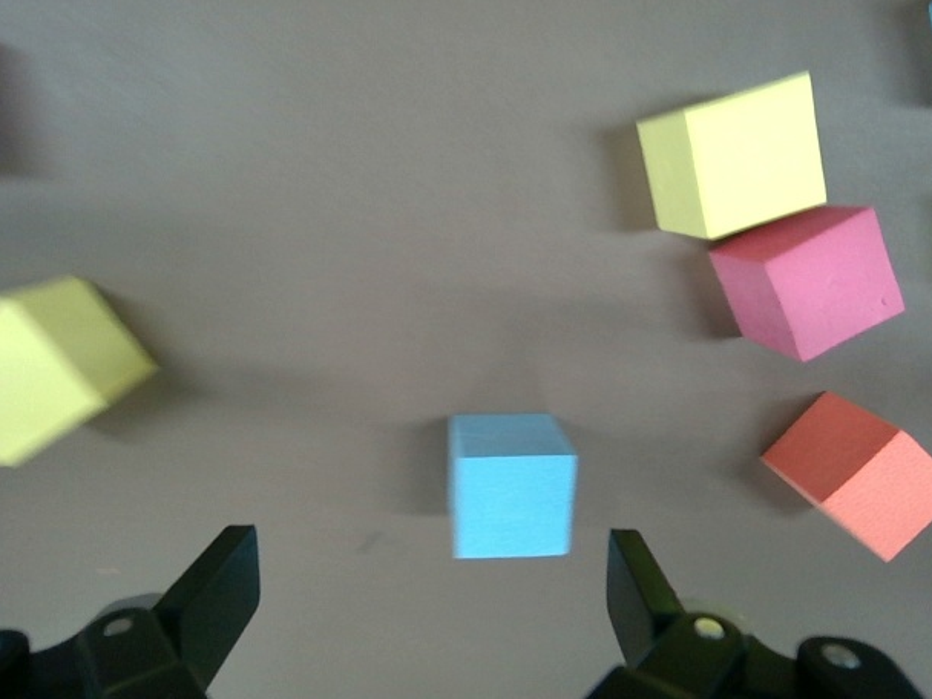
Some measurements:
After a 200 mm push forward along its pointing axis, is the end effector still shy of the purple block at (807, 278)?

No

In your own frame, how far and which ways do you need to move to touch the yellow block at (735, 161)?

Roughly 132 mm right, 133 mm up and 120 mm forward.

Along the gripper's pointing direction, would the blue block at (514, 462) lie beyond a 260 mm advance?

No

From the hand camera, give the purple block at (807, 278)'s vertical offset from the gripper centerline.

I'd say 80 mm up.

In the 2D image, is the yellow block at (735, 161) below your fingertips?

No.

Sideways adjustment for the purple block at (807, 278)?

My estimate is 176 mm right.

